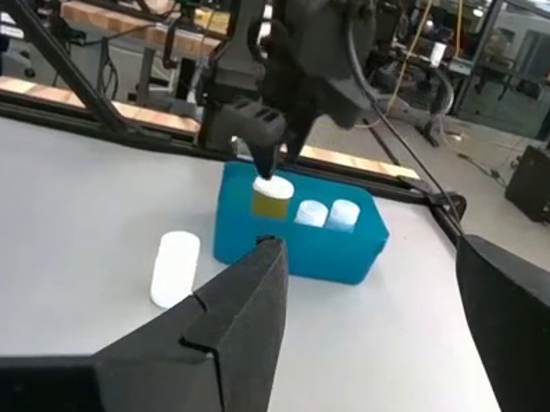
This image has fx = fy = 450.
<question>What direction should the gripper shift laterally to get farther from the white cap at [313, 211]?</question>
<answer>right</answer>
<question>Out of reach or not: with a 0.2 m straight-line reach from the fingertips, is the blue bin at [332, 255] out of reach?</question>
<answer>yes</answer>
